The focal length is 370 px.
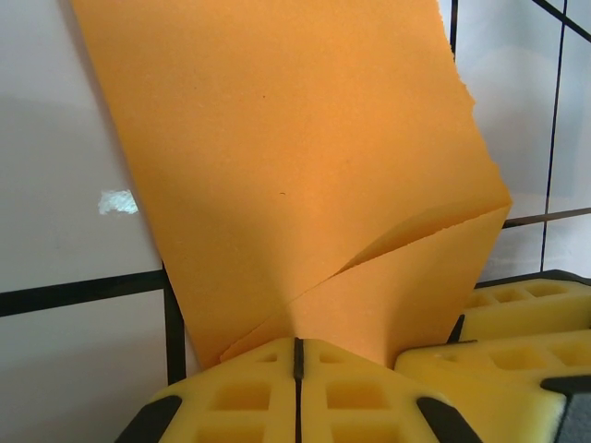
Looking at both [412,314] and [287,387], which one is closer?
[287,387]

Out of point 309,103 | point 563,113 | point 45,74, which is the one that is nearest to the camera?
point 45,74

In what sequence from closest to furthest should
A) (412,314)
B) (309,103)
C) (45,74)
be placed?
(45,74) < (309,103) < (412,314)

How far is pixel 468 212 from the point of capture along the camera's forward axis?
0.456 feet

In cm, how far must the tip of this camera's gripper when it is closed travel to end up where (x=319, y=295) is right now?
1.6

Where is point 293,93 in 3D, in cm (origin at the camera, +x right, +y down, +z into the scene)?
(0.0, -3.1, 8.7)

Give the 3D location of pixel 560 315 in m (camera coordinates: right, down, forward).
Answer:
(0.082, 0.028, 0.110)

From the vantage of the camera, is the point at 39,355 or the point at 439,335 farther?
the point at 439,335

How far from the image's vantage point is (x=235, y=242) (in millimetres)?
83

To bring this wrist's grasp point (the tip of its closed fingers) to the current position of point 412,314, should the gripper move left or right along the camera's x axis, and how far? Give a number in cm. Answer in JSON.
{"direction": "right", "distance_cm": 3.6}

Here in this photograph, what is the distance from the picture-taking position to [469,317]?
0.115m

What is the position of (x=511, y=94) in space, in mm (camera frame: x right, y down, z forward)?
(94, -56, 156)

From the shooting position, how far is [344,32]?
95 mm

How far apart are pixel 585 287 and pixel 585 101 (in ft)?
0.509

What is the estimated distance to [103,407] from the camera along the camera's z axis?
6.9cm

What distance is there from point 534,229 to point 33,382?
0.210 metres

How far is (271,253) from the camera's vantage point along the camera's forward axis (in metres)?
0.088

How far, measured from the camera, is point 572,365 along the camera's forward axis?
0.086 m

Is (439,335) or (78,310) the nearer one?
(78,310)

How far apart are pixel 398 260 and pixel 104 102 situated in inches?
3.44

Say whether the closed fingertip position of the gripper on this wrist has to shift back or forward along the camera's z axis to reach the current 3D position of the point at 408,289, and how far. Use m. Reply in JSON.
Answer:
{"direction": "forward", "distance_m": 0.020}

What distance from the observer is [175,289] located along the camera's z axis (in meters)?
0.076

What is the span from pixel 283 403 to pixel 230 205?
0.041 meters

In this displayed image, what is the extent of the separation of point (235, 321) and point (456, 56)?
0.117 m

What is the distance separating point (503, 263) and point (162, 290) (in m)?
0.156

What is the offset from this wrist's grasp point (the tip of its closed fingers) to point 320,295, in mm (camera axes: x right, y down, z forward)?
(6, -15, 4)

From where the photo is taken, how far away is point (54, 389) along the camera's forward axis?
64mm
